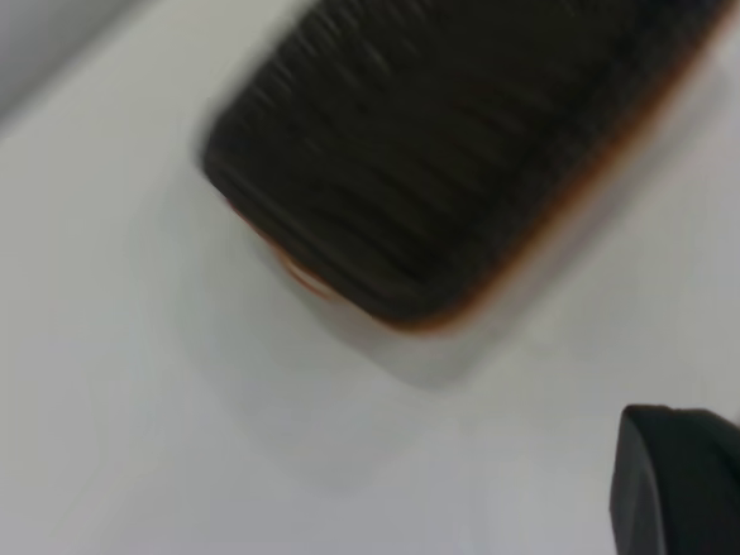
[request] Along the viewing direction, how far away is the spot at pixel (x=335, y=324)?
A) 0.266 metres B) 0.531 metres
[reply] B
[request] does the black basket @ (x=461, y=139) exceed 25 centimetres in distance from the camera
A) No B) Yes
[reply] B
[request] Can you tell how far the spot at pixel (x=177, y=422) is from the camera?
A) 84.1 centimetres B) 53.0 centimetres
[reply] B
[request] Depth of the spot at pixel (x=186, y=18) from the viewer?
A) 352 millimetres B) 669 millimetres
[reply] B
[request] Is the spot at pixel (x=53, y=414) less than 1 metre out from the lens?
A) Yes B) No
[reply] A
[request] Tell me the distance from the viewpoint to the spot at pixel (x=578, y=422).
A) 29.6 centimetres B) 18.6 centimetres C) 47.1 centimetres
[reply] C
